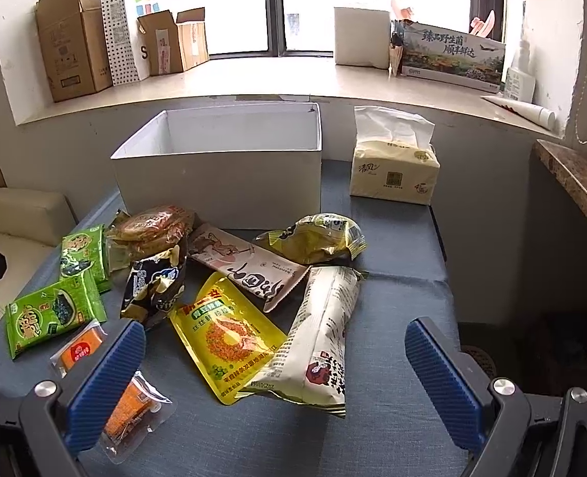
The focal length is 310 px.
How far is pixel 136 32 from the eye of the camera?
71.5 centimetres

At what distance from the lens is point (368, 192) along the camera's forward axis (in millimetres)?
484

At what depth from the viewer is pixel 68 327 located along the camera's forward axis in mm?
283

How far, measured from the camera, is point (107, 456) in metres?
0.19

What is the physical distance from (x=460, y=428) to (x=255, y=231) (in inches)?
15.07

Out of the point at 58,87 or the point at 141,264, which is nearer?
the point at 141,264

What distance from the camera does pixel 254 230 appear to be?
434 millimetres

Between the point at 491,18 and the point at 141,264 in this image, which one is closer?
the point at 141,264

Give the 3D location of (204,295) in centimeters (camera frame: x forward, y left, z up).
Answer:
(31.9, 9.3, -6.1)

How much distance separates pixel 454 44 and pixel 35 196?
1.33 meters

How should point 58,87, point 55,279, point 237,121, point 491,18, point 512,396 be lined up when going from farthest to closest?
point 58,87 → point 491,18 → point 237,121 → point 55,279 → point 512,396

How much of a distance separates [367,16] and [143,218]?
77.6cm

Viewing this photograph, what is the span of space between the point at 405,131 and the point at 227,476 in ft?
1.60

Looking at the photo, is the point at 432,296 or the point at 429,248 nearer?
the point at 432,296

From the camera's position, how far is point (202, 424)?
0.23 m

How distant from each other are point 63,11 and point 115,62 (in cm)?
26.7

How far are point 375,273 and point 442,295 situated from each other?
8.7 centimetres

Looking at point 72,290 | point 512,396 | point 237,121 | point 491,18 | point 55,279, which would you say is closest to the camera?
point 512,396

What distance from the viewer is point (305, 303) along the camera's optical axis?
0.26m

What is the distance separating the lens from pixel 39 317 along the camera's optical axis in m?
0.28

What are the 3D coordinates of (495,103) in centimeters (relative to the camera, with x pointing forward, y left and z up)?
(58.1, -48.6, 31.4)

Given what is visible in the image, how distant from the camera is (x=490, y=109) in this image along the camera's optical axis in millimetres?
538

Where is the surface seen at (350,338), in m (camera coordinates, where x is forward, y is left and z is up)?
(0.302, -0.058, -0.101)
